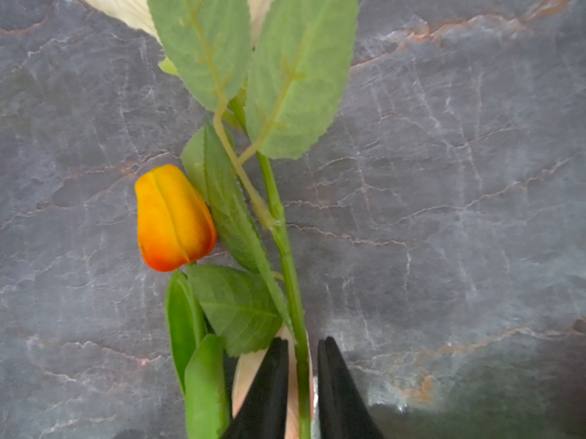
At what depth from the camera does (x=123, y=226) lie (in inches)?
5.70

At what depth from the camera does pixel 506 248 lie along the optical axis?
0.101m

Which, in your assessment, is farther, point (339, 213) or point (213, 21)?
point (339, 213)

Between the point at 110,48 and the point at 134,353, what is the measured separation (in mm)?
164

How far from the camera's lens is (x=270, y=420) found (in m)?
0.065

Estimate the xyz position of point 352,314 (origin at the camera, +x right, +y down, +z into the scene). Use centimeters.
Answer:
(2.8, 4.2, 11.7)

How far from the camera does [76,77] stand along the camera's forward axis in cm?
14.8

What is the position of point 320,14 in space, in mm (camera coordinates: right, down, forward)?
(7, -49, 62)

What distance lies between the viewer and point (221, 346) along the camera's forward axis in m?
0.093

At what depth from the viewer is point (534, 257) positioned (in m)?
0.099

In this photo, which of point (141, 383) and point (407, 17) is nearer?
point (407, 17)

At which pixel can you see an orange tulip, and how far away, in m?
(171, 218), 0.105 m

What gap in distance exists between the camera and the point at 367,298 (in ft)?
0.377

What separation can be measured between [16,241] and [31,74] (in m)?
0.099

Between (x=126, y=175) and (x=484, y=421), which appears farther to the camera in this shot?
(x=126, y=175)

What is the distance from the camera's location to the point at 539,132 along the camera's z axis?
9.7 centimetres

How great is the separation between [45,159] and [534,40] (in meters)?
0.261

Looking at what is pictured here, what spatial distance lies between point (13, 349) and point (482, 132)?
294 mm

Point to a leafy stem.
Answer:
(281,243)
